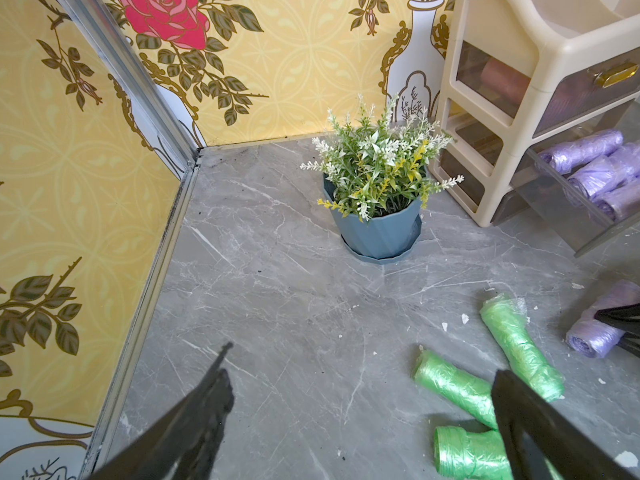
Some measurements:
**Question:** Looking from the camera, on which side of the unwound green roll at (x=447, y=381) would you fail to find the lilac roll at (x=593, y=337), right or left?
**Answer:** left

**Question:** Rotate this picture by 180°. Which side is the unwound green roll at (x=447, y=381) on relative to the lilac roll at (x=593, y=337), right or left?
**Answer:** right

